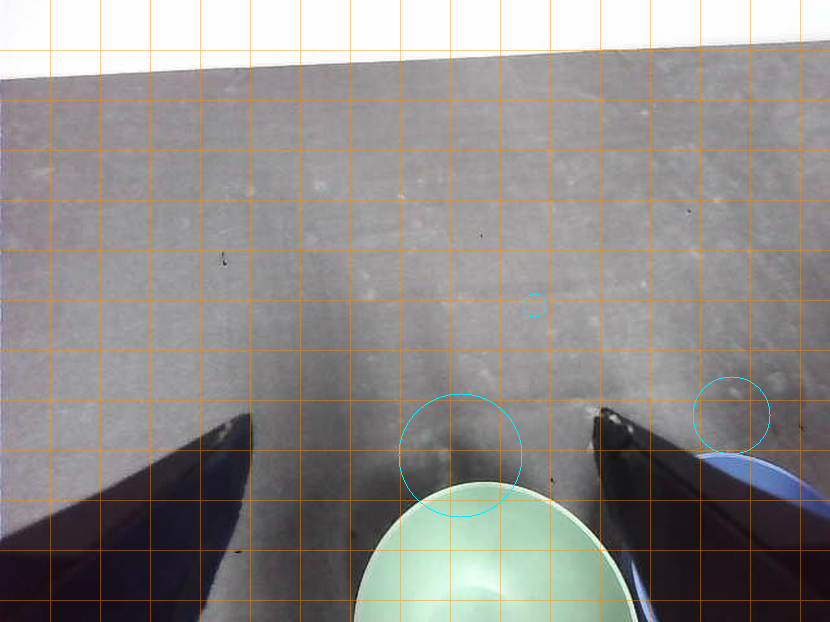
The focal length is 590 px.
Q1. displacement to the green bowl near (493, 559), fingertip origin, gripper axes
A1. Right by 43mm / down by 206mm / forward by 181mm.

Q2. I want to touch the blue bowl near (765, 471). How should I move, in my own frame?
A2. Right by 224mm / down by 163mm / forward by 214mm.

